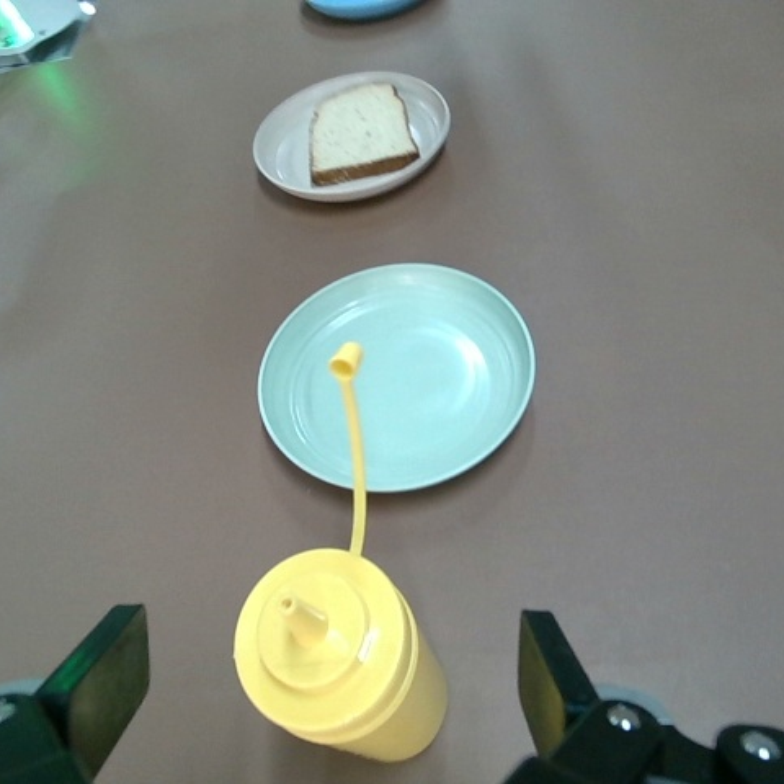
Question: The gripper tips — how far from the yellow squeeze bottle at x=338, y=668?
Answer: 4.7 cm

Question: The gripper tips — how far from the blue plate at x=445, y=383?
Answer: 30.9 cm

